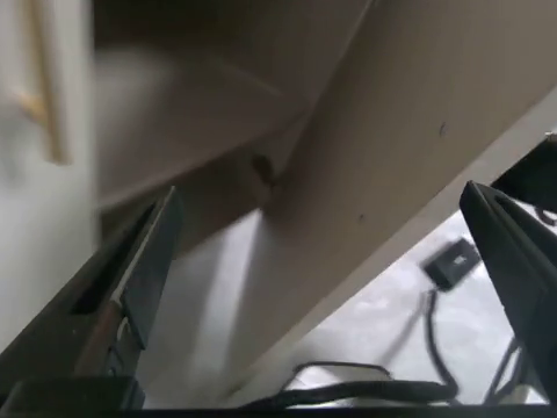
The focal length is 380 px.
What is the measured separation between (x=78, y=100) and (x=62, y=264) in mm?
218

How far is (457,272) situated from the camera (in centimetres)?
101.0

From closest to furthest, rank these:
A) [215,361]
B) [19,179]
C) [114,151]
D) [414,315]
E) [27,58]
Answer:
[27,58], [19,179], [114,151], [215,361], [414,315]

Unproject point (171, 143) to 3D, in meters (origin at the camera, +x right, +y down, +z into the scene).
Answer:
(-0.131, -0.080, 0.469)

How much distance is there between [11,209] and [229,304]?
0.565 m

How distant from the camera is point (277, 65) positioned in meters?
0.578

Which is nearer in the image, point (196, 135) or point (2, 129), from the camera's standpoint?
point (2, 129)

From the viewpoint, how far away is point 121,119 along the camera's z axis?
0.466 meters

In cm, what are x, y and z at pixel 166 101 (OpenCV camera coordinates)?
(-14.8, -14.1, 50.7)

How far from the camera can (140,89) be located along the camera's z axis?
50.6cm

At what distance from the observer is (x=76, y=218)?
356 mm

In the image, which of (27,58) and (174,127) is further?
(174,127)

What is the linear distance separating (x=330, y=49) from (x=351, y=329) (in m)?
0.635

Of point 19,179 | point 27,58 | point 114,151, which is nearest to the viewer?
point 27,58

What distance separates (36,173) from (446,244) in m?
1.046

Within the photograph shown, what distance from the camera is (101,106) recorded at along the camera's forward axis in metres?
0.468

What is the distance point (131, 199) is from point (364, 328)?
0.677 meters

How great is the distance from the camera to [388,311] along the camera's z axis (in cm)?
92.9

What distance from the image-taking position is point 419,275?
100.8 centimetres

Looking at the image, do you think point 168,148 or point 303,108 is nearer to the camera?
point 168,148

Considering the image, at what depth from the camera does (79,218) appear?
14.19 inches

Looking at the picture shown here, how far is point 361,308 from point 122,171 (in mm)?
674

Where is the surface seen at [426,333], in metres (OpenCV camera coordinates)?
(0.373, 0.316, 0.931)
